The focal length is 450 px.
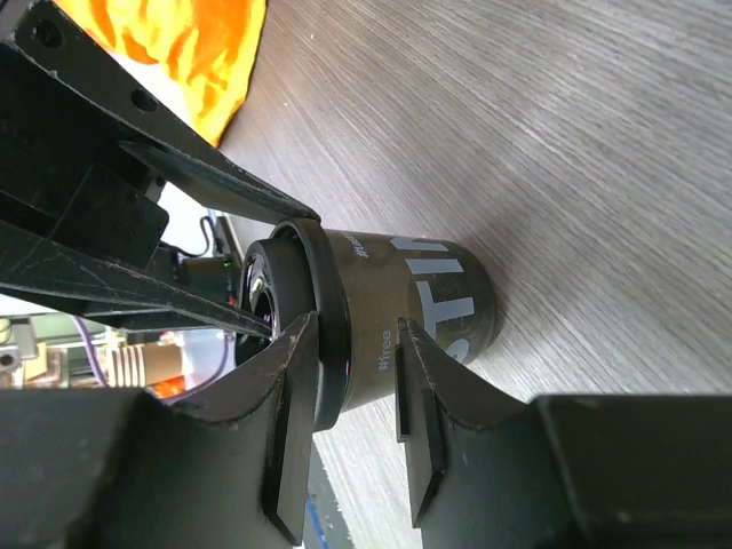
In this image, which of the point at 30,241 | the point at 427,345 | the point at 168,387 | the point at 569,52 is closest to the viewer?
the point at 427,345

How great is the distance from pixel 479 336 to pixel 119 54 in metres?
0.537

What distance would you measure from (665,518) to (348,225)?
31.2 cm

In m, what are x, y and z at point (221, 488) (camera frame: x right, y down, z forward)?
(-0.018, 0.027, 0.055)

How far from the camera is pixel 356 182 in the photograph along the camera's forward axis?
12.65 inches

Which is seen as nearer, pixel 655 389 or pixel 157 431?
pixel 157 431

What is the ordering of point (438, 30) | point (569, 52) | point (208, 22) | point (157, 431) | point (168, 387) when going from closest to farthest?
point (157, 431) < point (569, 52) < point (438, 30) < point (208, 22) < point (168, 387)

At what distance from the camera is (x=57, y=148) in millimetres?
166

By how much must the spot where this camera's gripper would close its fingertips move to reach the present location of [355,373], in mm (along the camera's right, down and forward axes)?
(-2, 17, 8)

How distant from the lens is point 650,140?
152mm

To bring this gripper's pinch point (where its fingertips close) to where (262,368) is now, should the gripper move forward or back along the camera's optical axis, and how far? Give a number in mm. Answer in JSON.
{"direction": "back", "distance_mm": 54}

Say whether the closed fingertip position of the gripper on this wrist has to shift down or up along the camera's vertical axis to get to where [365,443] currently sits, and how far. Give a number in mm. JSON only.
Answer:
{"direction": "down", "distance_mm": 108}

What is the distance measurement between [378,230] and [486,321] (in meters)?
0.117

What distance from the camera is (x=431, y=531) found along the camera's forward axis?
0.269 ft

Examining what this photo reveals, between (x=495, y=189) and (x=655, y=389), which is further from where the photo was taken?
(x=495, y=189)

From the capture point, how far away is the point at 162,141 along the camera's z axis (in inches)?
6.65

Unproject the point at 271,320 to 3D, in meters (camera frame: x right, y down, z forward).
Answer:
(-0.038, 0.019, 0.179)

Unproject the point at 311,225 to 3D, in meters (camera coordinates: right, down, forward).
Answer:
(-0.021, -0.018, 0.170)

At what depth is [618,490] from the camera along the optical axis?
30 mm

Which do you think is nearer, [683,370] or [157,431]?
[157,431]

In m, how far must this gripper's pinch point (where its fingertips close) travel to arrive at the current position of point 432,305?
0.044

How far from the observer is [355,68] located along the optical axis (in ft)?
1.027

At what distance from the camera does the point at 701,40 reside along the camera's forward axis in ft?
0.452

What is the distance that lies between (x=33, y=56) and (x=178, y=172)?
6.0 centimetres

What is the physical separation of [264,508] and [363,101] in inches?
11.14

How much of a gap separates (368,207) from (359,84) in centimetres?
8.6

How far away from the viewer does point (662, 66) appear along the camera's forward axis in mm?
147
